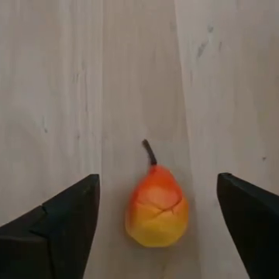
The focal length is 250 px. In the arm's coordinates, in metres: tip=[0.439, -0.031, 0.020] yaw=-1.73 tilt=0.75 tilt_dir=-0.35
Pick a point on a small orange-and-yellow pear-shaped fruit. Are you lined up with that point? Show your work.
Small orange-and-yellow pear-shaped fruit: at (156, 208)
Spot straight below the gripper: (157, 182)
Offset right in the image ~ -0.003 m
Offset up in the image ~ -0.013 m
Image right, in the arm's axes = (cos(yaw), sin(yaw)) = (cos(-1.73), sin(-1.73)) = (-0.159, -0.987)
Image up, in the arm's axes = (-sin(yaw), cos(yaw)) = (0.987, -0.159)
Move = offset right * image right + offset up * image up = -0.003 * (-0.159, -0.987) + (-0.013) * (0.987, -0.159) = (-0.012, 0.005) m
Goal = tip + move = (0.439, -0.031) + (-0.012, 0.005) = (0.427, -0.026) m
Length of the move = sqrt((-0.012)**2 + 0.005**2) = 0.013 m
Lined up (within 0.02 m)? 0.013 < 0.02, so yes
